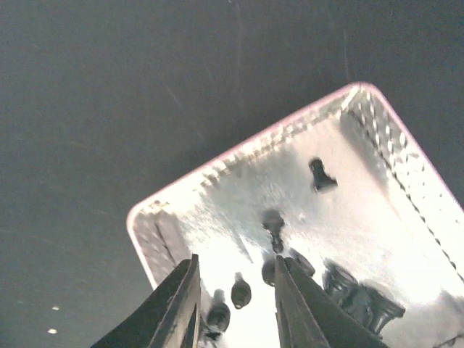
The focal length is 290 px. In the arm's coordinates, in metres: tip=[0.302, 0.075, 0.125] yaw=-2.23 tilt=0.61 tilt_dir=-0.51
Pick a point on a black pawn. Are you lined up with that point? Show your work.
Black pawn: at (322, 184)
Where the gripper would land if lowered vertically: (252, 243)
Error right in the picture ≈ 0.050 m
Error up in the picture ≈ 0.041 m
Picture right, in the arm's axes = (cos(yaw), sin(yaw)) = (cos(-2.23), sin(-2.23)) = (-0.612, -0.790)
Picture up, in the arm's axes = (-sin(yaw), cos(yaw)) = (0.790, -0.612)
Move = error right · picture right + error up · picture up = 0.050 · (-0.612, -0.790) + 0.041 · (0.790, -0.612) = (0.002, -0.065) m
Target = tip + move = (0.302, 0.075) + (0.002, -0.065) = (0.304, 0.010) m
Length of the move = √(0.002² + (-0.065)²) = 0.065 m
Lined up (within 0.02 m)? 0.065 ≥ 0.02, so no
